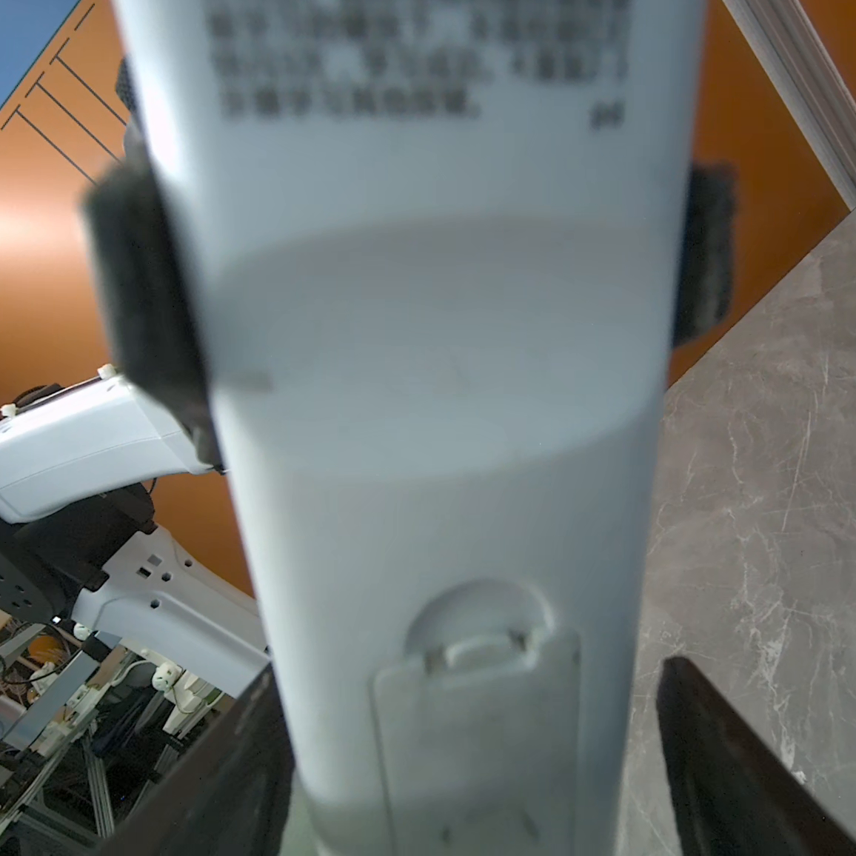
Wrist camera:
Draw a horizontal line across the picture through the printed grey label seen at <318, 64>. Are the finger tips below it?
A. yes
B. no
A
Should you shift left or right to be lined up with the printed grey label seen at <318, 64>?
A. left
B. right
A
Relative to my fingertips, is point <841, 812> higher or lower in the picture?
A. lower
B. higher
A
